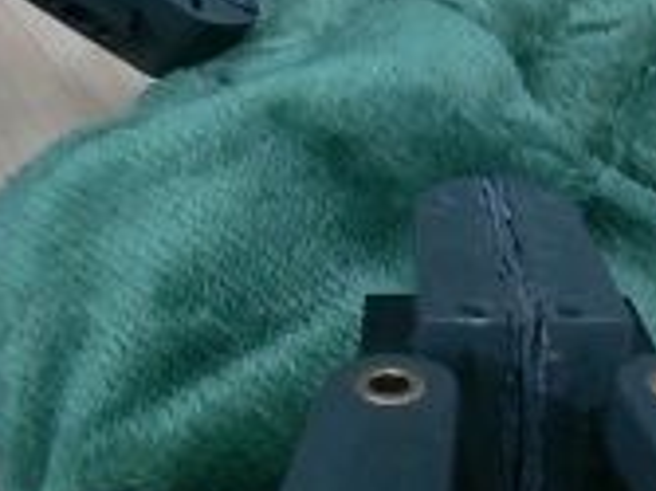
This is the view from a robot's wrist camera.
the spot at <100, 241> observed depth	10.0 cm
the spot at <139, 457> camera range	9.2 cm
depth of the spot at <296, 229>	10.0 cm
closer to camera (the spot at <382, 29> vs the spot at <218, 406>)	The spot at <218, 406>
